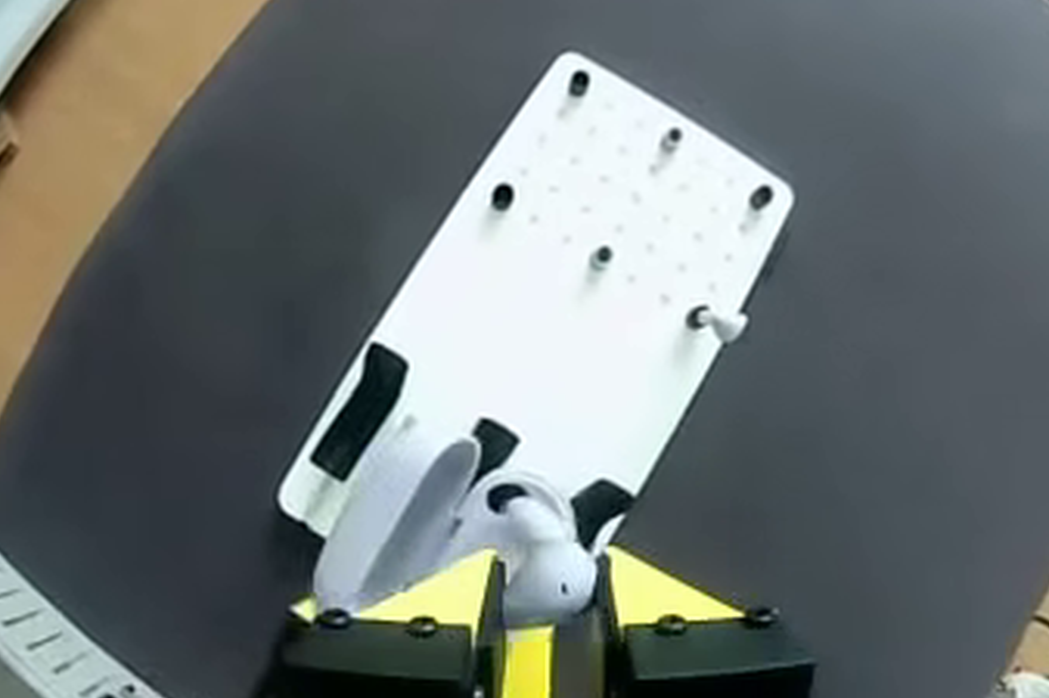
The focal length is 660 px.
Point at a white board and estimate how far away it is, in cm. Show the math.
Pixel: (535, 336)
Edge pixels: (417, 267), (668, 438)
Apparent size = sqrt((668 - 417)**2 + (438 - 267)**2) = 304 px
True size ~ 15.7 cm
Depth = focal length * true size / apparent size = 660 * 15.7 / 304 = 34.1 cm
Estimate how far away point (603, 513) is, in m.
0.295
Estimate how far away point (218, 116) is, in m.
0.329
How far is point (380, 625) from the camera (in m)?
0.083
